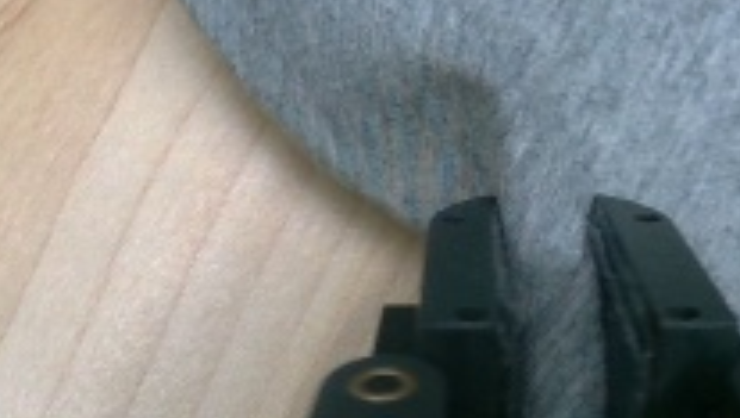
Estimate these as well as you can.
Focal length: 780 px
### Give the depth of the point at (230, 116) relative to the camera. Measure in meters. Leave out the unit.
0.126

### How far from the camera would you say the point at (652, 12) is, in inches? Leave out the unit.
4.6

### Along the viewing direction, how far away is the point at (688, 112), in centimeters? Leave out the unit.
10.9

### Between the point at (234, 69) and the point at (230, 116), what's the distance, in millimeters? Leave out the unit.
9

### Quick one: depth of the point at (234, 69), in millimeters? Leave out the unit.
120

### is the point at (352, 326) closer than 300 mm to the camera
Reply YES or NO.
YES

